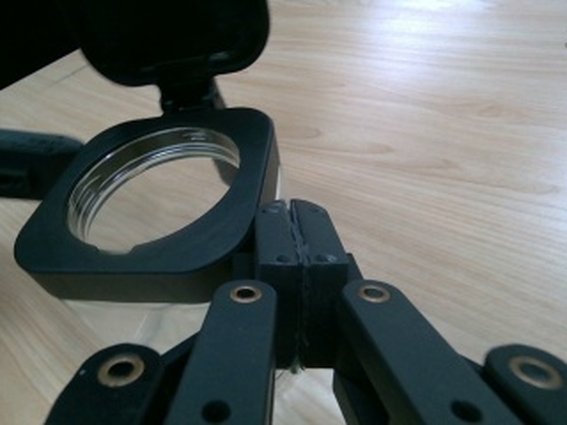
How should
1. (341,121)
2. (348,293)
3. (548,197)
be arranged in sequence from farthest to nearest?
(341,121) > (548,197) > (348,293)

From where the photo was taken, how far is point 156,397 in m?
0.05

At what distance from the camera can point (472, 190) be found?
0.20 meters

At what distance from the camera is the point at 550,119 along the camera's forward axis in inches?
9.12

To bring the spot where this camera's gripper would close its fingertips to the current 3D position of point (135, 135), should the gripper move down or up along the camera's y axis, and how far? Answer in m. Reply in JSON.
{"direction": "up", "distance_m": 0.037}

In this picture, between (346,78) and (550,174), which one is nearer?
(550,174)

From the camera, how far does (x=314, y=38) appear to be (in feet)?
1.23

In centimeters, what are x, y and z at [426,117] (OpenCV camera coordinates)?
(9.1, -6.1, 25.3)

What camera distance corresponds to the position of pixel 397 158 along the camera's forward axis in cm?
22.9

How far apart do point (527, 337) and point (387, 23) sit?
31.5 cm

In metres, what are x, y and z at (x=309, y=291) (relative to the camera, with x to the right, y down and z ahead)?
(0.005, 0.016, 0.079)

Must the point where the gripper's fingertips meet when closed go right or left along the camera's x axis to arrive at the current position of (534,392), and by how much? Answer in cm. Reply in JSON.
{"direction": "right", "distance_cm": 3.2}

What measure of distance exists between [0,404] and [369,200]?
0.20 metres

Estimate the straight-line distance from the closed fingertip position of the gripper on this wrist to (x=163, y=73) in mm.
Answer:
77

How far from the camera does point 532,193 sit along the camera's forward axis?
19.4 cm

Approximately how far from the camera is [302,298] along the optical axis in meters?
0.08

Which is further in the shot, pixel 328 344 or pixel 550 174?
pixel 550 174

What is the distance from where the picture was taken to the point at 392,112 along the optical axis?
0.865 ft

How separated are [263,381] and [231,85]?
315 mm

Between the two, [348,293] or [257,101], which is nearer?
[348,293]

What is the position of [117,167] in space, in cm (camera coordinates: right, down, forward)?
(-6.6, -1.8, 14.9)

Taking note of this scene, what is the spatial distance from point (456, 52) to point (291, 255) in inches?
11.54

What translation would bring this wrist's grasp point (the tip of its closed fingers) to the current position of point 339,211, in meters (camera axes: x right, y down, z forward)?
(0.028, -0.007, 0.094)

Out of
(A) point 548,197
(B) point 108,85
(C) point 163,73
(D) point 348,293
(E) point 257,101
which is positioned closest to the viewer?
(D) point 348,293

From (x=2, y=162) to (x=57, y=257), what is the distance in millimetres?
71

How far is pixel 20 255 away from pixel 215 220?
6.0cm

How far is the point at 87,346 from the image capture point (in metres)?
0.17
